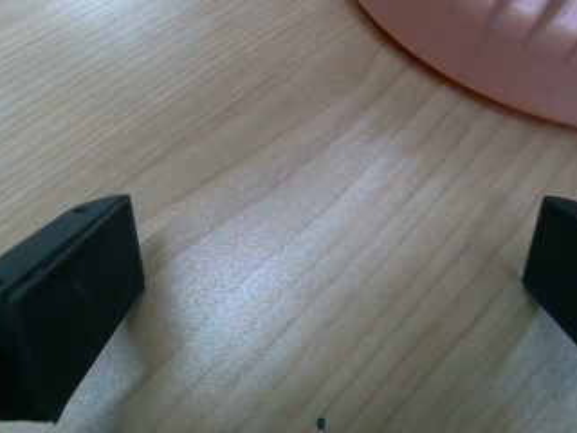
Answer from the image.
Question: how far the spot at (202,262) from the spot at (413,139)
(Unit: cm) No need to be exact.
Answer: Around 7 cm, point to point.

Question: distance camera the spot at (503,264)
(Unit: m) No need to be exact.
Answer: Estimated at 0.10 m.

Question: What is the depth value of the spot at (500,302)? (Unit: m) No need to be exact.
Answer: It's roughly 0.09 m from the lens.

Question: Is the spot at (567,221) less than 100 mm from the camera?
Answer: yes

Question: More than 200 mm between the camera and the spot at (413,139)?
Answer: no

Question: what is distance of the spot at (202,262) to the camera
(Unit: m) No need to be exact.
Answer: It's about 0.10 m away.

